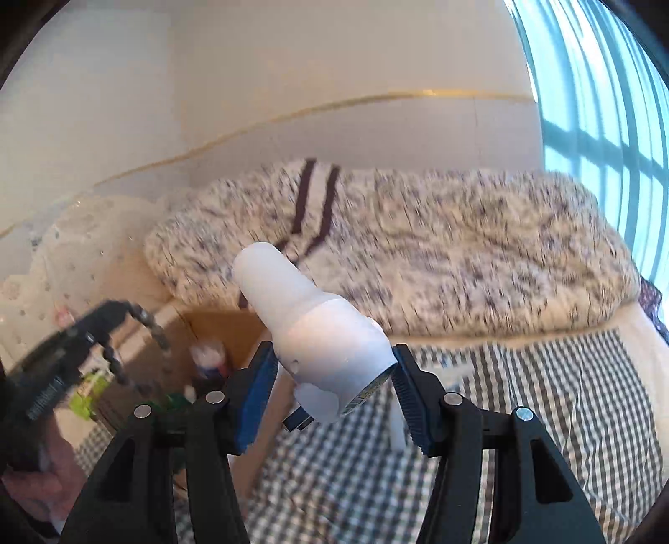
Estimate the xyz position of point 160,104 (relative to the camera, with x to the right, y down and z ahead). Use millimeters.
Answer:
(-1167, -1183, 1125)

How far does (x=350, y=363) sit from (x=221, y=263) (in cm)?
76.6

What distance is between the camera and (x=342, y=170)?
919 mm

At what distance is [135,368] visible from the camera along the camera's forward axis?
310 millimetres

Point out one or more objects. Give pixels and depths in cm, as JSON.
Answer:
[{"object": "white bottle", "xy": [318, 331], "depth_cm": 9.8}]

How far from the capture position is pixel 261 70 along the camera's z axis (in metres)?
1.015

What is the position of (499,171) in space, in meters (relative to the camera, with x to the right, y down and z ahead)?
(0.539, -0.360, 0.664)

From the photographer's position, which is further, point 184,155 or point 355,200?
point 184,155

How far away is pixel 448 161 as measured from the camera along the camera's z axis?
0.981 metres

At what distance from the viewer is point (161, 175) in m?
1.271

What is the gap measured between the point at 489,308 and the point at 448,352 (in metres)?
0.112

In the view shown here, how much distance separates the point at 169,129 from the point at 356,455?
76.67 inches

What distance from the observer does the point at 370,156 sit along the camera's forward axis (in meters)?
1.091

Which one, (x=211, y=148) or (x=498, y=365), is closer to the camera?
(x=498, y=365)

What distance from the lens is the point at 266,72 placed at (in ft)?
3.337

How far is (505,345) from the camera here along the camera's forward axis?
38.5cm

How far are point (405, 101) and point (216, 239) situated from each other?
977 mm
